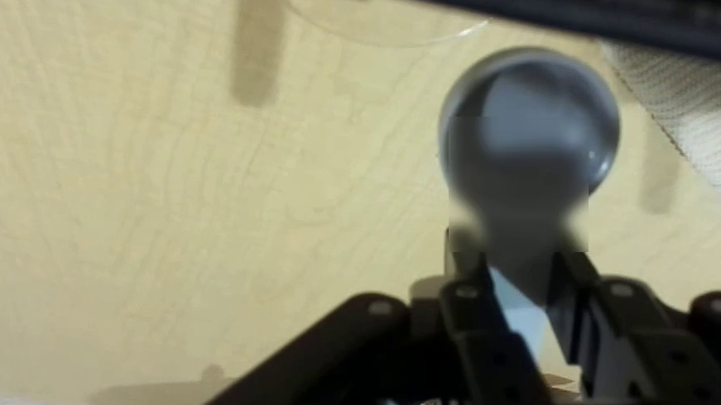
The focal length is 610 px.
How far would I have to move to get from pixel column 367, row 118 to pixel column 127, row 106 in a straight line? Use inches. Roughly is fine. Tell me briefly. Answer: About 5 inches.
Compute the norm of the vector from pixel column 194, row 45 to pixel column 367, row 135. Use inches. Roughly is fine. Tell me briefly. Answer: I'd say 4 inches.
How far do you reckon pixel column 518, row 258 is from pixel column 253, row 76? Use inches. Roughly is fine. Tell me briefly. Answer: Just about 7 inches.
Am I right that pixel column 650, row 225 is closer to the camera than pixel column 194, row 45, or not? Answer yes or no. Answer: No
